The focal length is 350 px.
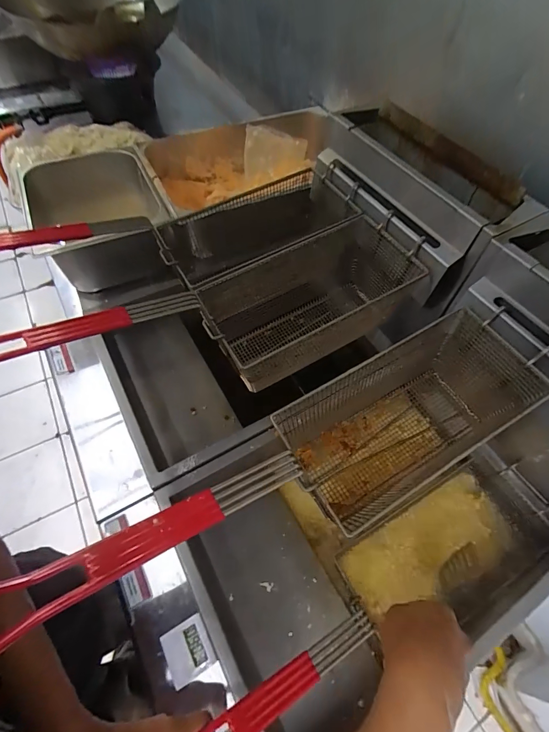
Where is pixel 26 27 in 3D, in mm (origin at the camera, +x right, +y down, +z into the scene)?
(-659, -899, 928)

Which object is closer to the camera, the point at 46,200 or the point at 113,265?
the point at 113,265

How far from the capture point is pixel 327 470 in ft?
1.785

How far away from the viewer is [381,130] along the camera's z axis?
69.4 cm

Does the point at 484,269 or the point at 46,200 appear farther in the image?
the point at 46,200

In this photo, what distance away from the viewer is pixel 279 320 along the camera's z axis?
686mm

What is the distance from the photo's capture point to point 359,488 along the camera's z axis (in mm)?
530

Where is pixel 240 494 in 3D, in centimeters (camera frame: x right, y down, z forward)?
(-3.0, 11.3, 30.8)

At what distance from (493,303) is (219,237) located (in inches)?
26.85

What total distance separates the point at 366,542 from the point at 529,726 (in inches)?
37.48

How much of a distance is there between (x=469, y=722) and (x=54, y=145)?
6.753ft

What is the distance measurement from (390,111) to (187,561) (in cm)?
83.6

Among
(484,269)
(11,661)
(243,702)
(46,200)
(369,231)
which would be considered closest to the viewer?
(11,661)

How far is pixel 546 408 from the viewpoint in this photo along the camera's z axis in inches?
23.25

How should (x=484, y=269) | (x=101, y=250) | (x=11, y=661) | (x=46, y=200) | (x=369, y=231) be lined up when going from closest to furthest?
(x=11, y=661) → (x=484, y=269) → (x=369, y=231) → (x=101, y=250) → (x=46, y=200)

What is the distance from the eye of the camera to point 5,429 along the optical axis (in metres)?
1.468

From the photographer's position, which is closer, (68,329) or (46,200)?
(68,329)

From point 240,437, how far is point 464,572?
406 millimetres

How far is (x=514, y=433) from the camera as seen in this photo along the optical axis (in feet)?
2.153

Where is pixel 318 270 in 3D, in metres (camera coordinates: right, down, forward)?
(0.092, -0.201, 0.736)

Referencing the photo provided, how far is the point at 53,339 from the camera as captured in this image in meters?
0.371

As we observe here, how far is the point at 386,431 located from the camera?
22.53 inches

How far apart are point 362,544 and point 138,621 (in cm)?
36.5
